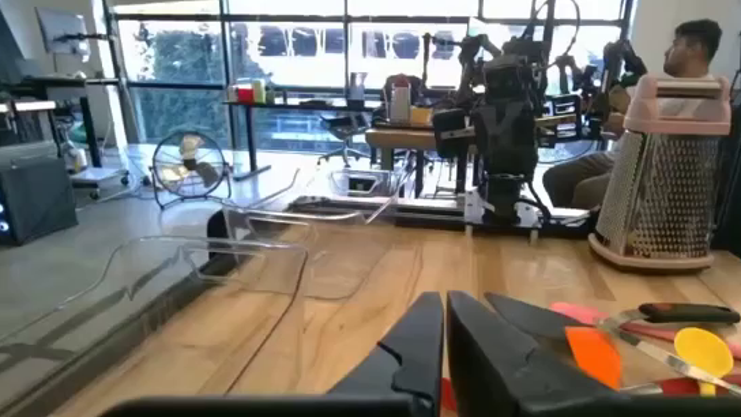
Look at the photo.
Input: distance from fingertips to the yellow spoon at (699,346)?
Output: 380 mm.
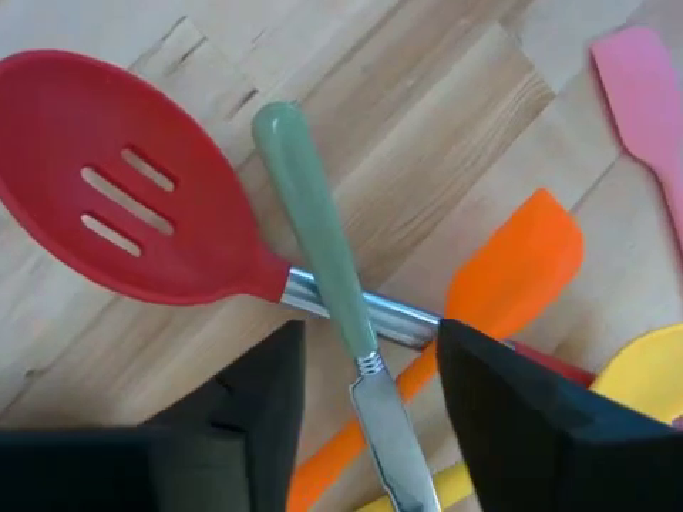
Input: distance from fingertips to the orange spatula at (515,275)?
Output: 93 mm.
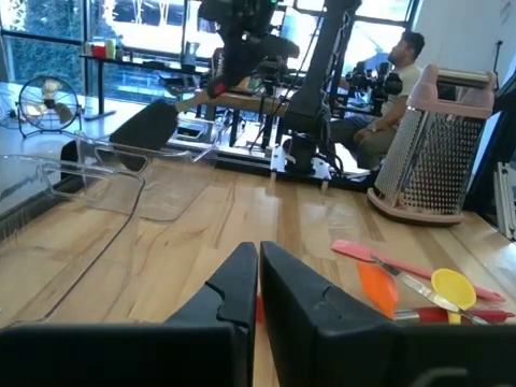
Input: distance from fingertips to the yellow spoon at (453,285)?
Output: 371 mm.
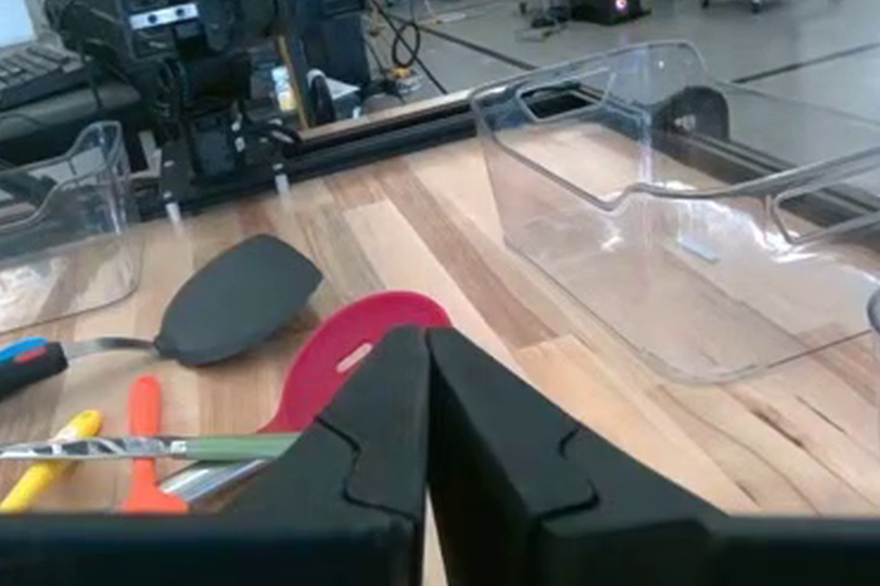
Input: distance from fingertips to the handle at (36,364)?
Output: 411 mm.
